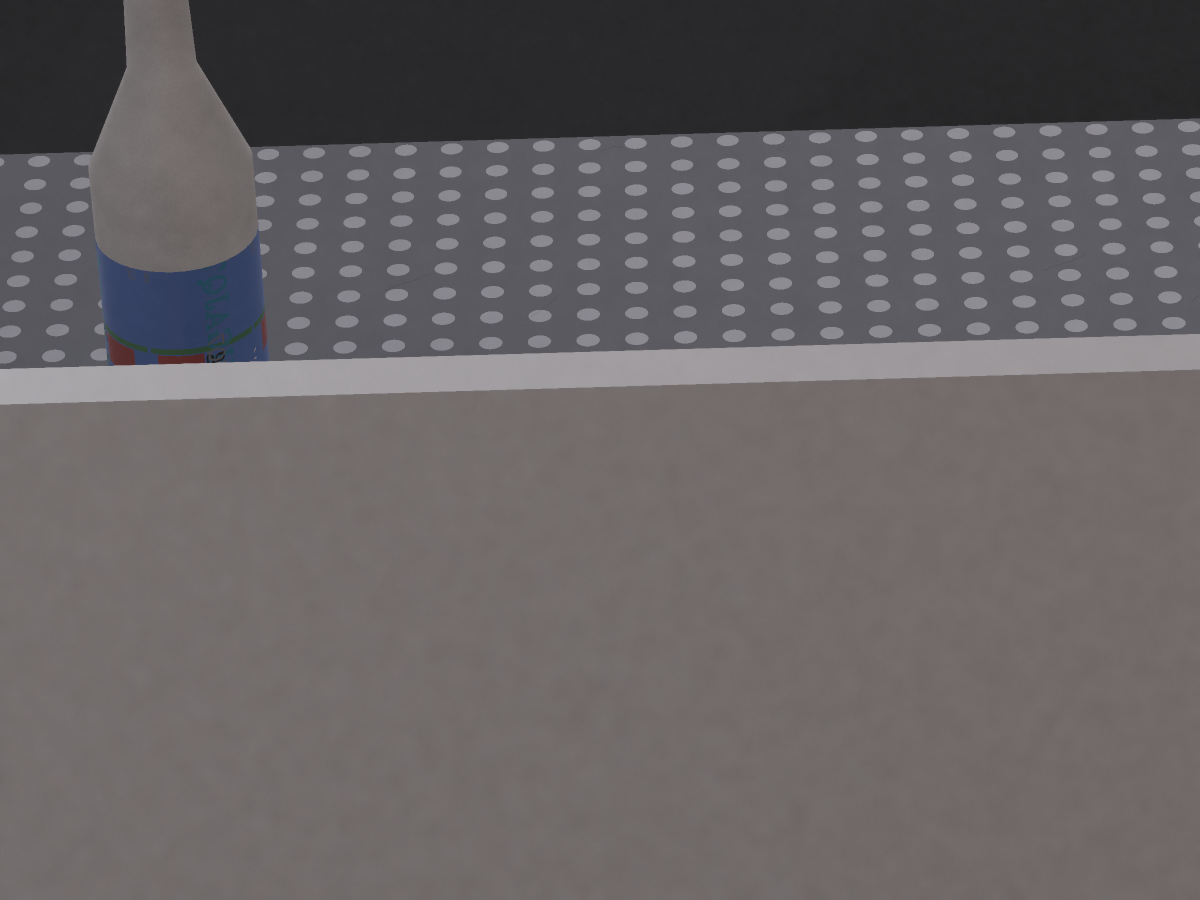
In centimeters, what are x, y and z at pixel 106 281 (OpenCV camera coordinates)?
(-22.9, -7.8, 256.3)

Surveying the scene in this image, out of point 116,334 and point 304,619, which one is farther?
point 116,334

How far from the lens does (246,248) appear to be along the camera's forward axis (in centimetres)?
255.5

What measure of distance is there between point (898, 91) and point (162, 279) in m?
1.867

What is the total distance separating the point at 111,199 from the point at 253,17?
1971 mm

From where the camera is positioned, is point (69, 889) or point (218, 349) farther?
point (218, 349)

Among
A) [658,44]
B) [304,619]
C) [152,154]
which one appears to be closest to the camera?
[304,619]

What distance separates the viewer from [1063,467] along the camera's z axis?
5.481 ft

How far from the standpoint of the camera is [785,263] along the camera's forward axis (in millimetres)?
2814

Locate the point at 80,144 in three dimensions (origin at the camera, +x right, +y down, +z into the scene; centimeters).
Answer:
(-40.6, -23.9, 432.1)

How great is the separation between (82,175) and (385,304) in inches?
8.48

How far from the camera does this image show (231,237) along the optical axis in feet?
8.342

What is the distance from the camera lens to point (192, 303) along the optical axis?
2.549 m

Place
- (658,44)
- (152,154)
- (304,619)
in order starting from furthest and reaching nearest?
(658,44)
(152,154)
(304,619)

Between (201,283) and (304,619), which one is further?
(201,283)

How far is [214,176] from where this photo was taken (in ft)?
8.281

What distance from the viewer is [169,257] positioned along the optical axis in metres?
2.534

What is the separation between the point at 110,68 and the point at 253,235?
188.7 centimetres

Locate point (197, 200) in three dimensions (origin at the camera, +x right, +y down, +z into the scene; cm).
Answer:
(-18.4, -11.4, 252.1)

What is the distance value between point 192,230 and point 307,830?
2.684 feet

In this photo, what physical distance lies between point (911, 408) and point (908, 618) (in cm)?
7.7

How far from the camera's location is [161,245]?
99.65 inches

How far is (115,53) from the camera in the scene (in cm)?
444.2
